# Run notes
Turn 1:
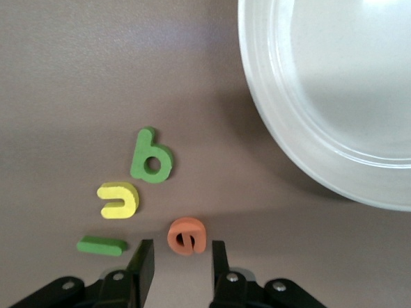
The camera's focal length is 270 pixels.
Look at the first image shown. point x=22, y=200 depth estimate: 7.2 inches
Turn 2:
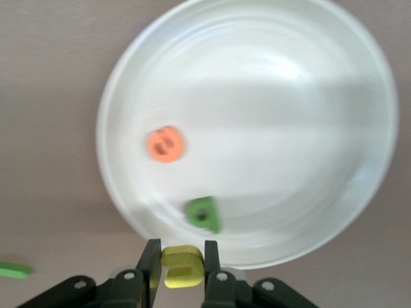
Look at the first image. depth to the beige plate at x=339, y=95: 5.9 inches
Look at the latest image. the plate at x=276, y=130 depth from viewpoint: 7.9 inches
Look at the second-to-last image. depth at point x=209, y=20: 5.7 inches
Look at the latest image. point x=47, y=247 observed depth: 9.2 inches
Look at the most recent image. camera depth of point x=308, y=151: 8.1 inches
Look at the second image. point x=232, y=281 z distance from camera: 4.5 inches
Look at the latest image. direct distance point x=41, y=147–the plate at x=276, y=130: 7.0 inches
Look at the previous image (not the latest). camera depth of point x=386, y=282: 7.4 inches
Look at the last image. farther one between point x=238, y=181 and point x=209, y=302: Point x=238, y=181
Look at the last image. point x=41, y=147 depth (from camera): 8.0 inches
